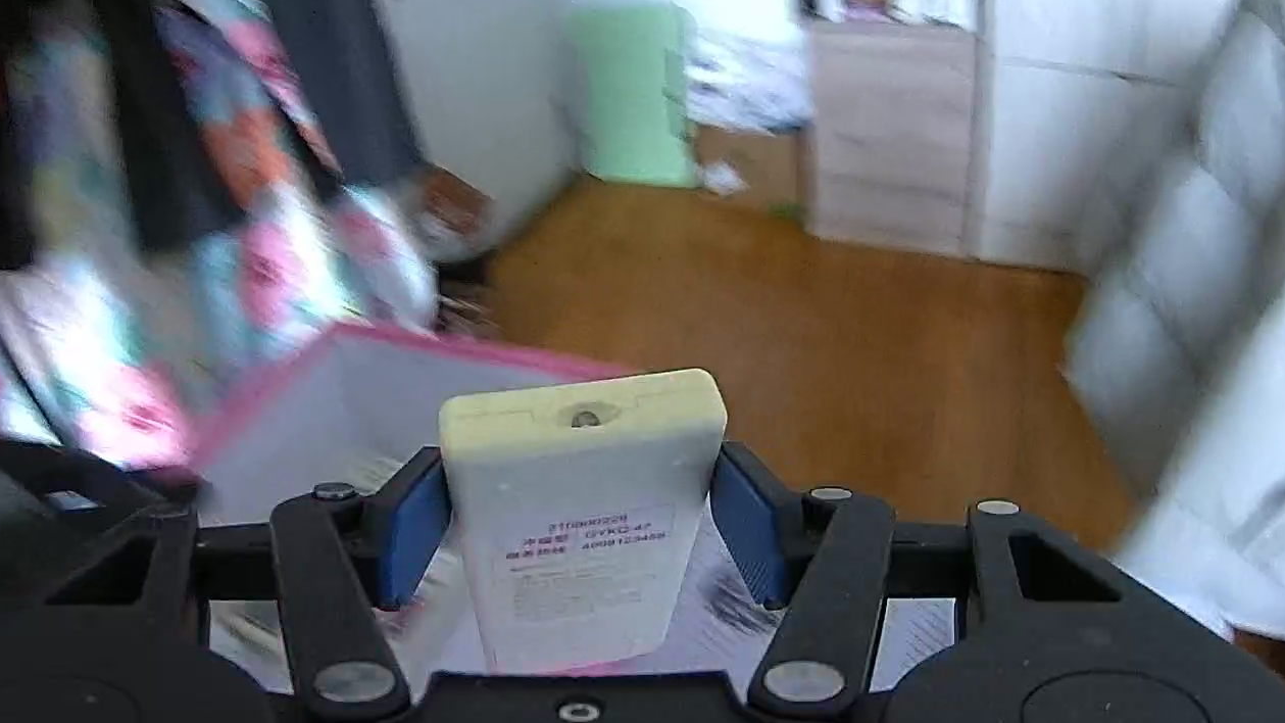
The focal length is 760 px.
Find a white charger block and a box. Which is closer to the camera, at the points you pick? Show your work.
White charger block: pixel (579, 487), depth ≈ 12.2 cm
Box: pixel (754, 170), depth ≈ 215.7 cm
Compare the depths: 12.2 < 215.7
Answer: white charger block
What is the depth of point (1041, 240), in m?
1.713
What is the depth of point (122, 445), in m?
0.856
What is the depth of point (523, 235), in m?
2.304
